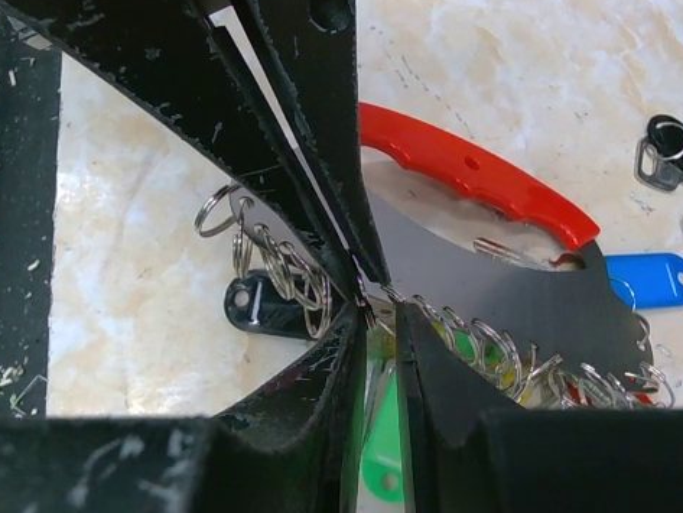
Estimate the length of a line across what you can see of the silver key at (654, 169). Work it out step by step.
Physical size ≈ 2.3 cm
Endpoints: (635, 152), (675, 188)
Apparent size = sqrt((675 - 635)^2 + (188 - 152)^2) = 54 px
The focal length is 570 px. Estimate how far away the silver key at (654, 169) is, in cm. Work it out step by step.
Distance from the camera = focal length * physical size / apparent size = 570 * 2.3 / 54 = 24.3 cm
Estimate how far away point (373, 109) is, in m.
0.21
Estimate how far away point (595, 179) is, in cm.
23.9
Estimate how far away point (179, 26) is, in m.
0.08
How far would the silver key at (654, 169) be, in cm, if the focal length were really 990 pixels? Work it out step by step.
Distance from the camera = focal length * physical size / apparent size = 990 * 2.3 / 54 = 42.2 cm
